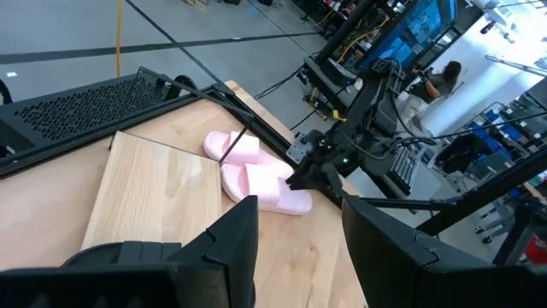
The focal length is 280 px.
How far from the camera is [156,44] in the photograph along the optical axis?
2.563m

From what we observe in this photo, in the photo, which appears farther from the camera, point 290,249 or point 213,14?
point 213,14

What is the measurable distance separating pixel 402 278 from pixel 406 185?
42.20 inches

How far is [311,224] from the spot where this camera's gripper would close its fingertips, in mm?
605

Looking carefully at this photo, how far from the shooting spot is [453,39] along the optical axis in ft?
16.643

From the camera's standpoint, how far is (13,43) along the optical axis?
63.36 inches

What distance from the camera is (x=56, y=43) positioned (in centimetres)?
180.3

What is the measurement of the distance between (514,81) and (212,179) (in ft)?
19.780

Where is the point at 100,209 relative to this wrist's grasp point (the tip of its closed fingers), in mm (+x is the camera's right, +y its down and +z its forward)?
(-264, 57, 287)

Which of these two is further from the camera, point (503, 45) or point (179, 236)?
point (503, 45)

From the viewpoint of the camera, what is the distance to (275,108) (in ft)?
10.012

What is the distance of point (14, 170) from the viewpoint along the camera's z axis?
0.372 meters

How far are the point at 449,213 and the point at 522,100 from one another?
5.468 metres

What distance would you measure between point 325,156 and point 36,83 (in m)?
1.746

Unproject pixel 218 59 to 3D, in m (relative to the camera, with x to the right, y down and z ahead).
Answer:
(-0.645, -1.092, 3.100)

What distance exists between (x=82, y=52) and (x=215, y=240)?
2.367 meters

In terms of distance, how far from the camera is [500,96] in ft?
15.666

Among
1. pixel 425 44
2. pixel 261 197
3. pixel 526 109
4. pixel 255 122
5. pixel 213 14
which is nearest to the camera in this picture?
pixel 261 197

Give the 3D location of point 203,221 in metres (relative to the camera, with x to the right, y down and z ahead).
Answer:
(-0.121, 0.109, 0.466)

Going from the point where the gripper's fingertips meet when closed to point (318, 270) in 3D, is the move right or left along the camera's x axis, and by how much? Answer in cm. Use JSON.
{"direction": "right", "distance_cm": 8.3}

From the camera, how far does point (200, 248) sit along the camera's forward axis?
6.5 cm

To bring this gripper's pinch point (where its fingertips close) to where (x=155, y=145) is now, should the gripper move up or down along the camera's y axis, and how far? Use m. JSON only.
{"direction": "up", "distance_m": 0.040}

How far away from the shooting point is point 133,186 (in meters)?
0.455

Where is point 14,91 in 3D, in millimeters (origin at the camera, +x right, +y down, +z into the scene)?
(-1353, -339, 1415)

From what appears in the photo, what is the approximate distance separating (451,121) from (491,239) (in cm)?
211.9

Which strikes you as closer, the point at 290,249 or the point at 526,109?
the point at 290,249

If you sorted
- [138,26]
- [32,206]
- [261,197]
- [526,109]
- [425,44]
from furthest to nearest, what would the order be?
[526,109] → [138,26] → [425,44] → [261,197] → [32,206]
